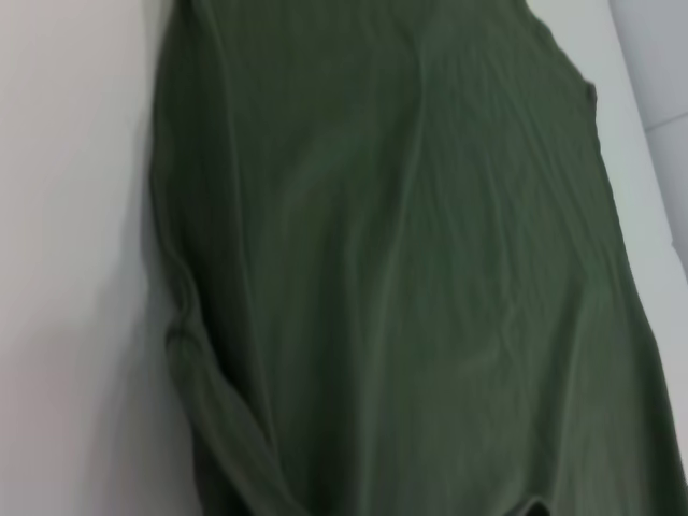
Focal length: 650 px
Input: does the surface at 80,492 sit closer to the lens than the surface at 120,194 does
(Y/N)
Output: Y
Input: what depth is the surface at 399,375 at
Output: about 10.5 inches
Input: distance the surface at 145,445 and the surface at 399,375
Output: about 4.8 inches
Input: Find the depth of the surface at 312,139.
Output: about 10.7 inches
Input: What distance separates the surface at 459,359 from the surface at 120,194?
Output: about 7.2 inches
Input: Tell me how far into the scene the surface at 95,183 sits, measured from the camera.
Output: about 7.3 inches
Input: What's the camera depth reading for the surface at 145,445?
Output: about 6.8 inches
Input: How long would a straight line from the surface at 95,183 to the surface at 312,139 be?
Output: about 4.2 inches
